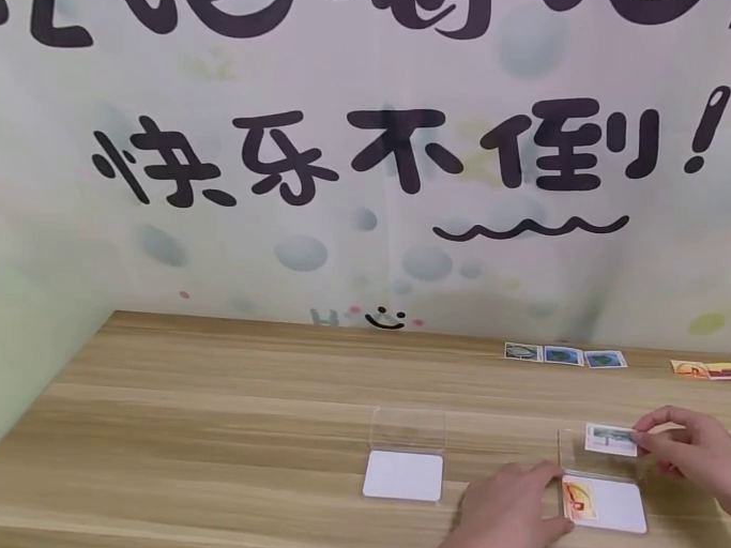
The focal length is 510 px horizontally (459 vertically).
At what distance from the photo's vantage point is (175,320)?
0.74 meters

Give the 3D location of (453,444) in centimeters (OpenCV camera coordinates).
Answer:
(9.5, 20.4, 54.8)

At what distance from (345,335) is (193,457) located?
0.23 metres

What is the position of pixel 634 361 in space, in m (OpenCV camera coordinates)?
(0.347, 0.126, 0.624)

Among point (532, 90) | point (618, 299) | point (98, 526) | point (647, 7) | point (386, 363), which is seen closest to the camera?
point (647, 7)

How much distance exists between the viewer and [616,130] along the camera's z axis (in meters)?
0.42

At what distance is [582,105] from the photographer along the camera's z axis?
0.41m

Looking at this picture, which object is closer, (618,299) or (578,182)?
(578,182)

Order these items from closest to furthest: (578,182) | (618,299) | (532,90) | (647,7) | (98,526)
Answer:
(647,7) → (532,90) → (578,182) → (98,526) → (618,299)

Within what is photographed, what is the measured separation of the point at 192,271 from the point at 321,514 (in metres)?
0.35

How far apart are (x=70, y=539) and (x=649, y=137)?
0.65 metres

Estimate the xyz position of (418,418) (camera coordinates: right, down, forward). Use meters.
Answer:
(0.061, 0.181, 0.579)

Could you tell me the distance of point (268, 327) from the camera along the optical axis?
2.374ft

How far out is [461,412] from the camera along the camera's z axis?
579 mm

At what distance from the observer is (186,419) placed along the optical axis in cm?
60.3

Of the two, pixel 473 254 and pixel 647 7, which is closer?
pixel 647 7

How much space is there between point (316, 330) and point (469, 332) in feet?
0.68

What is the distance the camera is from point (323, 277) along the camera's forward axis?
25.50 inches

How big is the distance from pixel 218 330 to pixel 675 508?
1.927ft

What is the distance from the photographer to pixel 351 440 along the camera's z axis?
1.840ft

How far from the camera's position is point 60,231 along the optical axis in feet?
2.11

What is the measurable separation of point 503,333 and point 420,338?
0.368 ft
